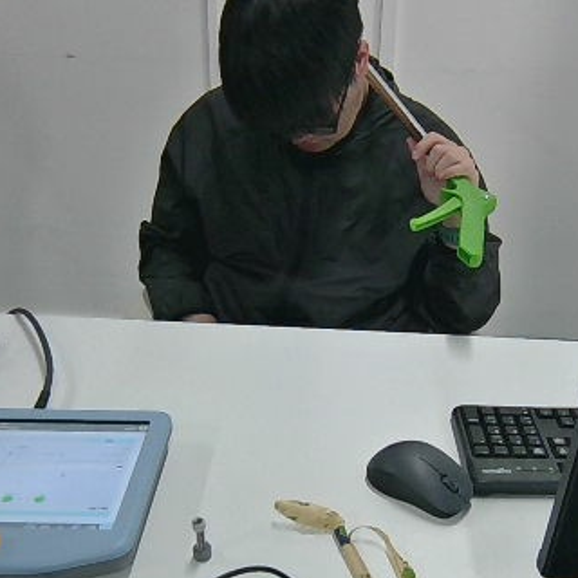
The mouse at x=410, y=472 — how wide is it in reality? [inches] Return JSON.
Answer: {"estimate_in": 2.4}
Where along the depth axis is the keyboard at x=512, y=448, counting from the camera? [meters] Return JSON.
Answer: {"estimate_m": 0.841}
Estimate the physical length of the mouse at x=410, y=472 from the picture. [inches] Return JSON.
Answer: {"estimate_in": 3.9}
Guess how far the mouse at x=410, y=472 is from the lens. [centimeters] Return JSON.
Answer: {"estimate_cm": 78.6}
